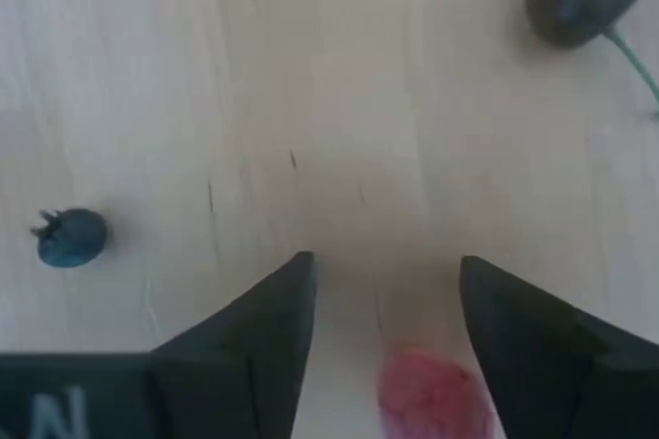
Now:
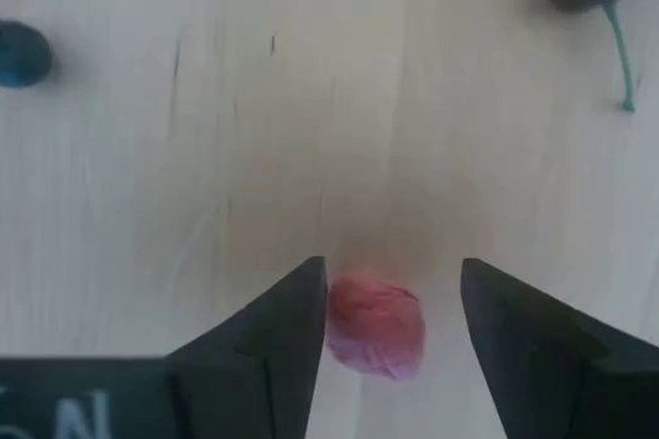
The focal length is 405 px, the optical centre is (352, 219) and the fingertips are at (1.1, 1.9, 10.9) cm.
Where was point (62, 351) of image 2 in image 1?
out of view
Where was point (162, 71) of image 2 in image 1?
[200, 211]
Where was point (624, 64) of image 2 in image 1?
[646, 77]
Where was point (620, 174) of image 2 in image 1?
out of view
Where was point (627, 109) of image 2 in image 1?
out of view
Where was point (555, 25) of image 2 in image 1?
[558, 62]
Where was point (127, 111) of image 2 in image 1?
[179, 258]
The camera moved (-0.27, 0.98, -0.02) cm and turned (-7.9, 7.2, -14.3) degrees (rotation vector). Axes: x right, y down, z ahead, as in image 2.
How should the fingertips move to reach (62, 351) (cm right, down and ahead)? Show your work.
Same point in image 1: out of view, so can't triangulate
Estimated depth ≈ 11.1 cm
Right of the camera ≈ -8.1 cm
Down from the camera ≈ 3.7 cm
From the fingertips = (right, down, depth) - fingertips = (-8.1, 3.7, 11.1) - (1.1, 1.9, 10.9) = (-9.2, 1.8, 0.2) cm
Would the fingertips close on that exact spot? no
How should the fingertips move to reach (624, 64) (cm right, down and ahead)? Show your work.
Same point in image 1: (646, 77)
Lens distortion: small
Corrected for the turn = (646, 77) rotated by (7.9, -7.2, 14.3) degrees = (616, 96)
Shift in y = 96 - 64 = 32 px
Pixels from centre = 96 - 219 = -123 px
Depth = (focal length * move down - pixels from centre * move ahead) / shift = (405 * 0.98 - (-123) * (-0.02)) / 32 = (396.9 - 2.46) / 32 = 394.44 / 32 = 12.3 cm
Right of the camera ≈ 8.4 cm
Down from the camera ≈ -4.8 cm
From the fingertips = (right, down, depth) - fingertips = (8.4, -4.8, 12.3) - (1.1, 1.9, 10.9) = (7.3, -6.7, 1.4) cm
Would the fingertips close on that exact spot? no
